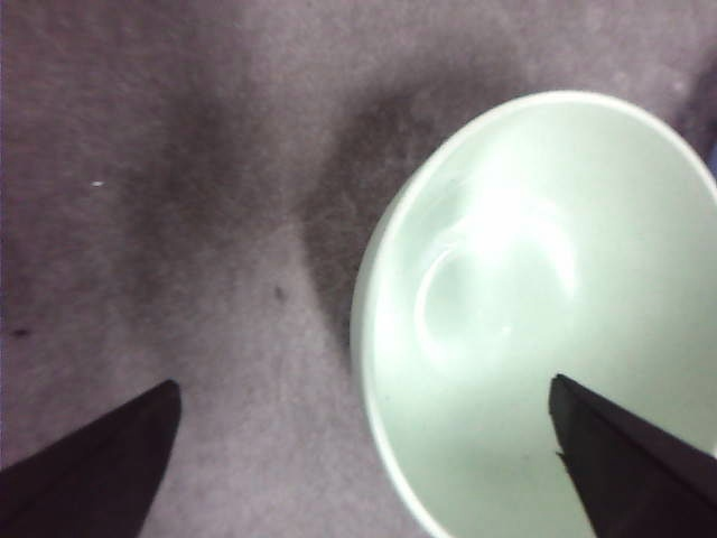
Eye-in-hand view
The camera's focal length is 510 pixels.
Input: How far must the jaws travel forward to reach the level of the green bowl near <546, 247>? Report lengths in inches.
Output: Approx. 3.4 inches.
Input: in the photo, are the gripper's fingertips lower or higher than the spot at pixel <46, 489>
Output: Higher.
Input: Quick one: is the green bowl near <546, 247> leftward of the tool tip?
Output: no
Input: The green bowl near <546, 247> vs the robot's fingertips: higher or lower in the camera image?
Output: Higher.
